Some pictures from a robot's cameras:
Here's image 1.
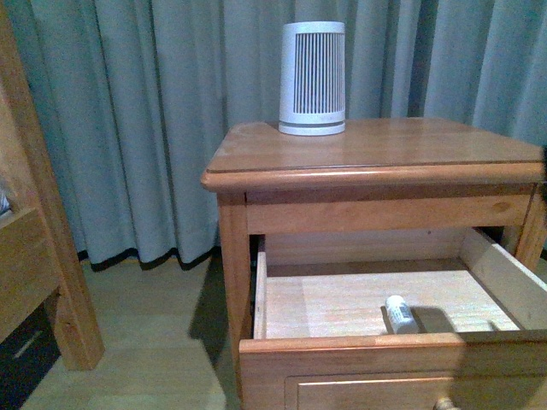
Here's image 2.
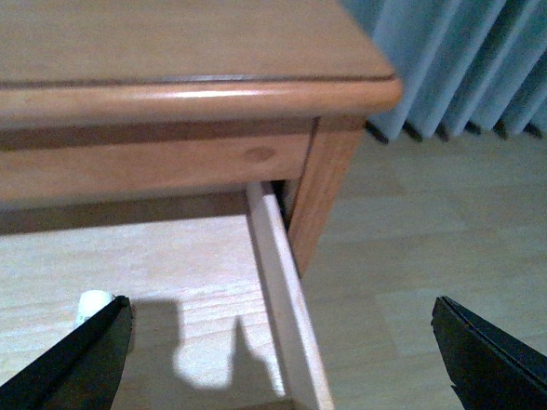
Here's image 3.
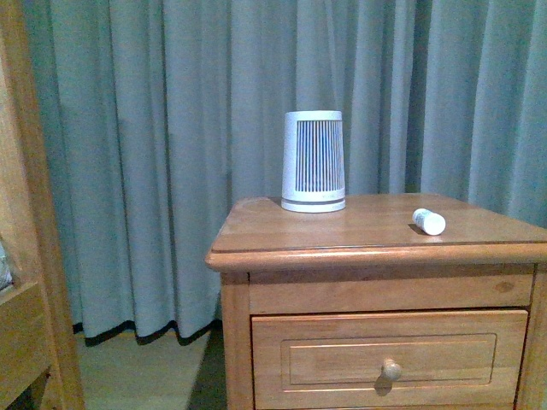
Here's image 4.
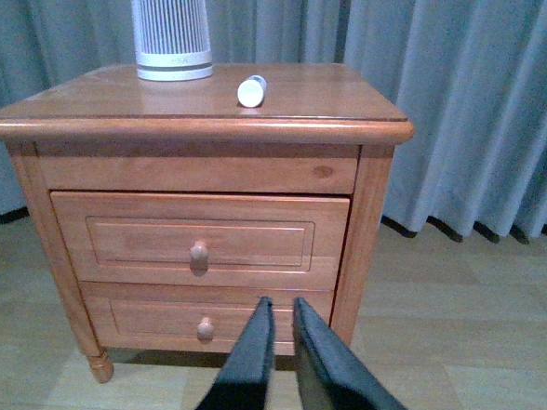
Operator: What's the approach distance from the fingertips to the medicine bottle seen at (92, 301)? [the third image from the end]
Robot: 0.162 m
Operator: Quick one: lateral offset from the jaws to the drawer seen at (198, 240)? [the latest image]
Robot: 0.076 m to the left
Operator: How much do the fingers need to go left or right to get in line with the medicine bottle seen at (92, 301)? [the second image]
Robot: 0.141 m to the left
